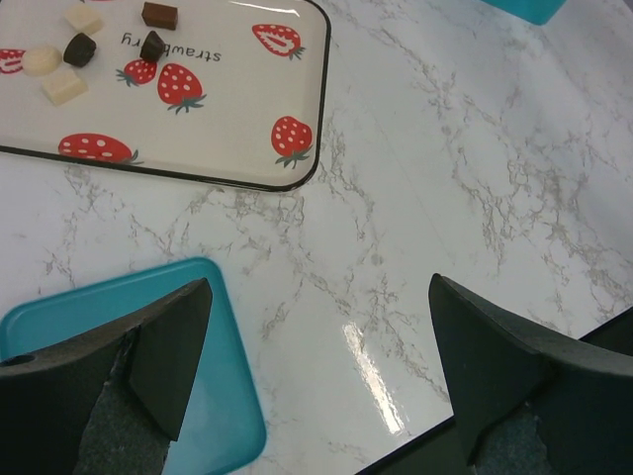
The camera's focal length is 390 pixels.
am i right that pixel (184, 358) is further from camera than pixel (230, 182)
Reply YES or NO.
NO.

What's the front-to-back distance from pixel (88, 349) to pixel (222, 242), relative to the camera?
Approx. 30 cm.

how far apart pixel (356, 169) and pixel (222, 242)
Approx. 17 cm.

pixel (184, 210) further than 80 cm from cam
Reply YES or NO.
NO.

